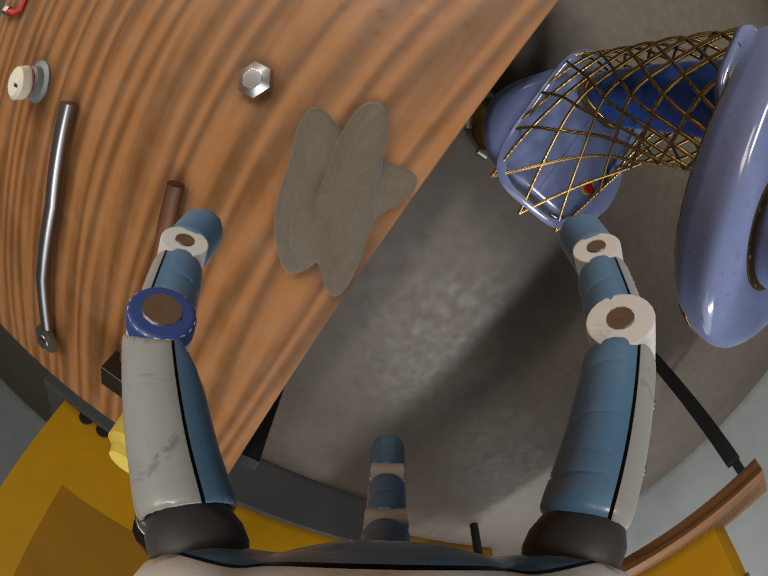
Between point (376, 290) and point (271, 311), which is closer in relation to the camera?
point (271, 311)

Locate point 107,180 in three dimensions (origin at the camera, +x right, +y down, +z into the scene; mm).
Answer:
(-380, -148, 340)

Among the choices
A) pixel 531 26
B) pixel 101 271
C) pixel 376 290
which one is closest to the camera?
pixel 531 26

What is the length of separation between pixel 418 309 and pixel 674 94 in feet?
3.63

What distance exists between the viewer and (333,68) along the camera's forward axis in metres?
0.30

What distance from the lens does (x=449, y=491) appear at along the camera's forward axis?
76.77 inches

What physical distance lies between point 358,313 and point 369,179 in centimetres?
102.5

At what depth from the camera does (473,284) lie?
49.93 inches

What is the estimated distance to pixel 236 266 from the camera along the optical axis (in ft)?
1.30

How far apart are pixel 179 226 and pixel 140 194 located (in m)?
0.37

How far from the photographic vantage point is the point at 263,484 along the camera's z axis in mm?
1667

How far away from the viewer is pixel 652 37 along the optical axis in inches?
30.32

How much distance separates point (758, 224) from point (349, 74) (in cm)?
48.9

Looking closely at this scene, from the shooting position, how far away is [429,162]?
1.119ft

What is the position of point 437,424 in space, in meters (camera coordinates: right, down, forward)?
(0.274, 0.699, 1.624)

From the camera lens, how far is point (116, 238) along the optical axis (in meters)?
0.38

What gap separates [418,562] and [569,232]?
0.11 meters

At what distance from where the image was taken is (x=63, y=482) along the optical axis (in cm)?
92.2

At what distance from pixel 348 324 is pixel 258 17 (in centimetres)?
117.5

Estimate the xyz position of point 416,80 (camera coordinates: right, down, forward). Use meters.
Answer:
(0.033, -0.213, 0.302)

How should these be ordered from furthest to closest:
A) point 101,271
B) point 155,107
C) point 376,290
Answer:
point 376,290
point 101,271
point 155,107

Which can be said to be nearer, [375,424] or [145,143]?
[145,143]

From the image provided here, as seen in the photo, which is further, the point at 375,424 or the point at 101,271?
the point at 375,424
